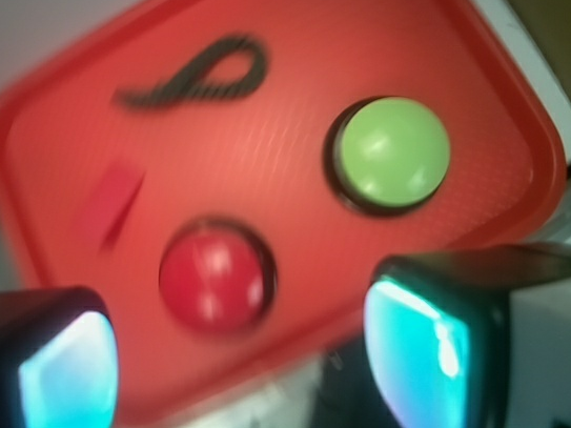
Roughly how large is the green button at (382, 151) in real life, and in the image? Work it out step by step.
Physical size ≈ 7.7 cm
Edges: (335, 151), (449, 151)
Size in pixels = 449 - 335 = 114 px
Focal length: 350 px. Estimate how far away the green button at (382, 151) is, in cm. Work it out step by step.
Depth = focal length · physical size / size in pixels = 350 · 7.7 / 114 = 23.6 cm
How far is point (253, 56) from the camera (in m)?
0.28
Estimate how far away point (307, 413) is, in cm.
24.5
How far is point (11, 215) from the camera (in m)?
0.28
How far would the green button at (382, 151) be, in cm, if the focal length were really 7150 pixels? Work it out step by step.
Depth = focal length · physical size / size in pixels = 7150 · 7.7 / 114 = 482.9 cm
